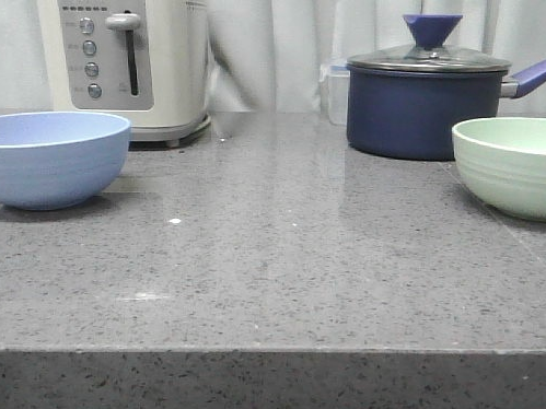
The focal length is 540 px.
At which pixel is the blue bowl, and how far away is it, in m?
(21, 160), 0.356 m
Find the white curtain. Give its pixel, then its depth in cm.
(264, 55), 83.8 cm
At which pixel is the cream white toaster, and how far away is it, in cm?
(144, 62), 54.4 cm
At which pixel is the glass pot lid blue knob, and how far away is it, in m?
(432, 31), 0.553 m
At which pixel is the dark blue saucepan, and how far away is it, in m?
(409, 103), 0.525 m
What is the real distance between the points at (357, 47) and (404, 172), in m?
0.34
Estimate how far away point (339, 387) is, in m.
0.25
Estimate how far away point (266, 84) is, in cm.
85.4
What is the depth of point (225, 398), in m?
0.25
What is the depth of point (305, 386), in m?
0.25
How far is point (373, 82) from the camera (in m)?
0.54
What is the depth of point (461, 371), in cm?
24.8
